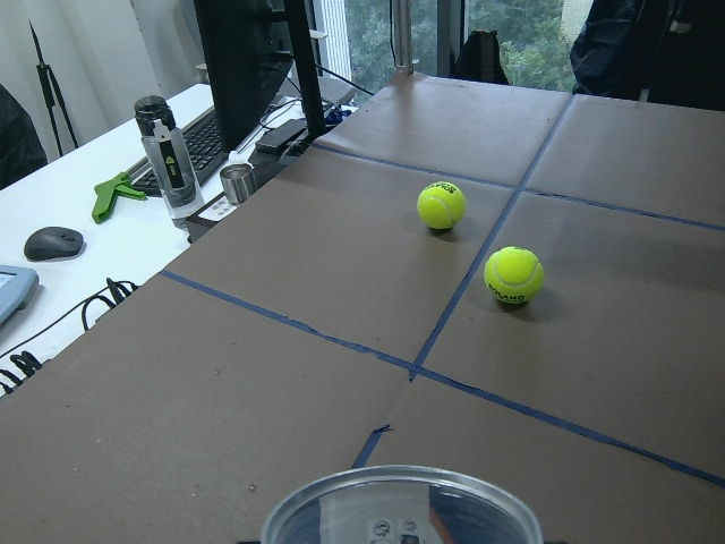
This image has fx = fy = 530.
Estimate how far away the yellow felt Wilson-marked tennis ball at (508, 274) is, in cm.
60.2
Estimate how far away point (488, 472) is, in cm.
48.1
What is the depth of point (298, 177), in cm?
91.9
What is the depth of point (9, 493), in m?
0.500
